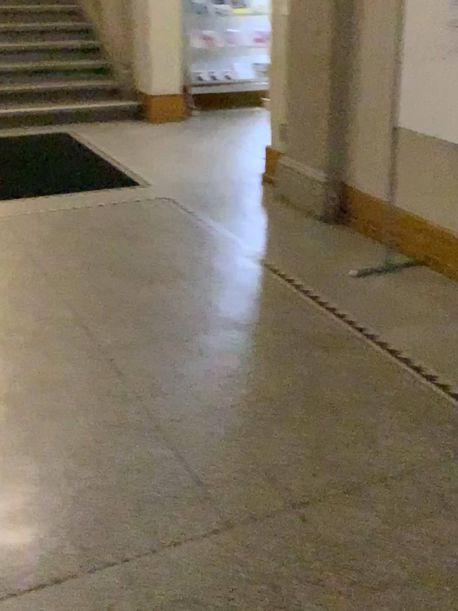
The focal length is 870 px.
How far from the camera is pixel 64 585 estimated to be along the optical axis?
2249 millimetres

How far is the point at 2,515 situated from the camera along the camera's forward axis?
251 cm

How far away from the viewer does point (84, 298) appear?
397 cm

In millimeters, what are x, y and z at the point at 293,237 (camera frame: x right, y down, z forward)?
(354, -377, 4752)

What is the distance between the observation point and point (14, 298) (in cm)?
397

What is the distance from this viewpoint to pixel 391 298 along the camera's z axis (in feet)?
13.1

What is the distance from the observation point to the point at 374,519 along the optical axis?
2.49m

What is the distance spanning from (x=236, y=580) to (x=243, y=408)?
867 millimetres

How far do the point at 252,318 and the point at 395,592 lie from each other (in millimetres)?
1714

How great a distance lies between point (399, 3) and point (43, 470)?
8.78ft

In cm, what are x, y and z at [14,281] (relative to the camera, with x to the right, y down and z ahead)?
(-101, -11, 415)

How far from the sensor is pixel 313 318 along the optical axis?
3766 mm

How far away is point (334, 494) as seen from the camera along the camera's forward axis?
2.59 m

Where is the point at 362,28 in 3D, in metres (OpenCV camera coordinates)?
(0.72, -1.50, 4.56)

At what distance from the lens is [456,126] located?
355cm
